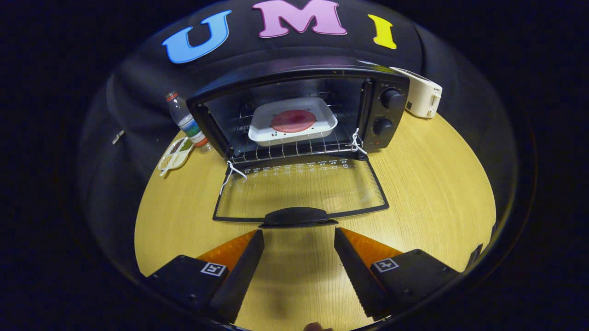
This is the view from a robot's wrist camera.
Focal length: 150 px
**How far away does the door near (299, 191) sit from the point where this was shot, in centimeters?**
approximately 26 cm

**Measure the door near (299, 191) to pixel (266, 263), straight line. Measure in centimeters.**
approximately 15 cm

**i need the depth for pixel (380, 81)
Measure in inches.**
approximately 6 in

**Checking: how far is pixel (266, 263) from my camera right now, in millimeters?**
approximately 169 mm

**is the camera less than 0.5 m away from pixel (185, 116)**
yes

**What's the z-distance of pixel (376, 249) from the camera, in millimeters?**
approximately 88 mm

